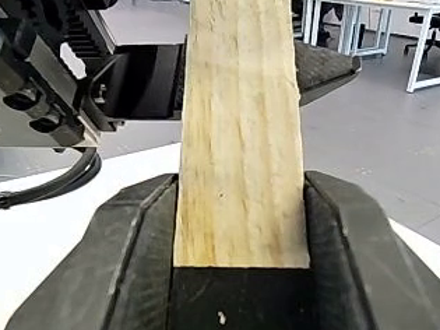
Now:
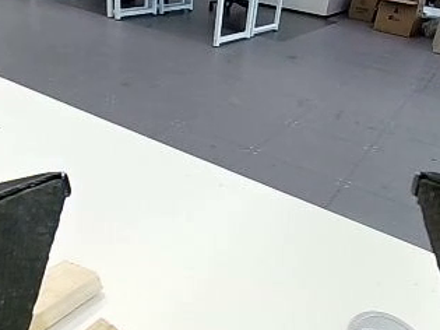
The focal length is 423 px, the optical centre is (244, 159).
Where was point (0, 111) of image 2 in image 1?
hidden
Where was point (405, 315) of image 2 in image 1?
out of view
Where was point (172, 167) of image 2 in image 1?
hidden
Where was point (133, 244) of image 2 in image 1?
hidden
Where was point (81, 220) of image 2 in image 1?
hidden
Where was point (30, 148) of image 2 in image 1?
hidden
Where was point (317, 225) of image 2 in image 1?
out of view
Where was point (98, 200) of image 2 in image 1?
hidden
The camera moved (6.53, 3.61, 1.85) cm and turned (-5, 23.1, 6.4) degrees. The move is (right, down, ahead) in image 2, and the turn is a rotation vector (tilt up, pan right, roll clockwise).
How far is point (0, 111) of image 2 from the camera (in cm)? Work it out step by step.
In image 1: hidden, so can't triangulate
Estimated depth ≈ 58.6 cm
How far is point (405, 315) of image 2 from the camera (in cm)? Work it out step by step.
In image 1: out of view, so can't triangulate
Estimated depth ≈ 34.9 cm
